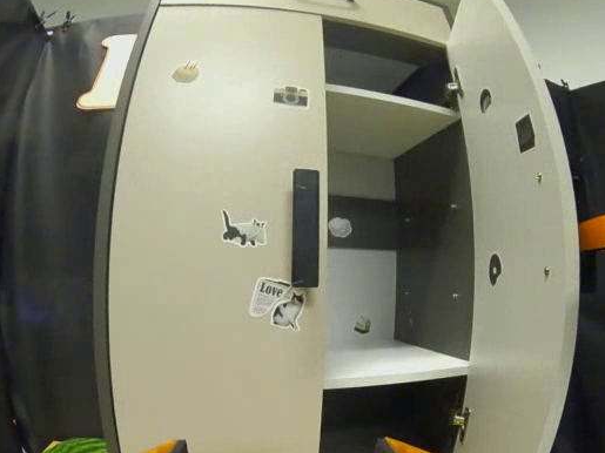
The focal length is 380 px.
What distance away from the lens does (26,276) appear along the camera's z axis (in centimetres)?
69.6

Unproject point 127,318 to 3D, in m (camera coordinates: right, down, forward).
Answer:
(-0.190, 0.109, 0.364)

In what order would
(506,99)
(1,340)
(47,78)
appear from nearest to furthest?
(506,99) → (1,340) → (47,78)

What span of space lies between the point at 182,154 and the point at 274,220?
0.451 feet

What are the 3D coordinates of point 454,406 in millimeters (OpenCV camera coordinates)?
(248, 312, 495)

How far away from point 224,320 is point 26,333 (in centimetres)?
64.2

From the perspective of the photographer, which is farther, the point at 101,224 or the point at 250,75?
the point at 250,75

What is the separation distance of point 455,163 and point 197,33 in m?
0.451

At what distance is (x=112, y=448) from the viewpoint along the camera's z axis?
32.7 cm

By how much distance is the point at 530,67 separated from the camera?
35.0cm

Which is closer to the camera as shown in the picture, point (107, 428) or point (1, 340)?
point (107, 428)

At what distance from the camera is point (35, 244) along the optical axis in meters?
0.716

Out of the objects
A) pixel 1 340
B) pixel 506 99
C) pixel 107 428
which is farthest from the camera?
pixel 1 340

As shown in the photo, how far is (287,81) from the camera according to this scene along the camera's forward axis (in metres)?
0.465

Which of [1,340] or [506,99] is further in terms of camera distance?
[1,340]

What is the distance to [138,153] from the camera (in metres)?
0.398

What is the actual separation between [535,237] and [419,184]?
353mm

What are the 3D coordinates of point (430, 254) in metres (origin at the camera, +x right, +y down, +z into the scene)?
(0.233, 0.051, 0.653)

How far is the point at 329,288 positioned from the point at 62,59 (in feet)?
3.338

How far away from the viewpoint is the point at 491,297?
444 mm

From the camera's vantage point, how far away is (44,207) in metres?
0.736

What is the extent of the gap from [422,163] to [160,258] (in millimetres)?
522

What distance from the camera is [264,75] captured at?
459 millimetres
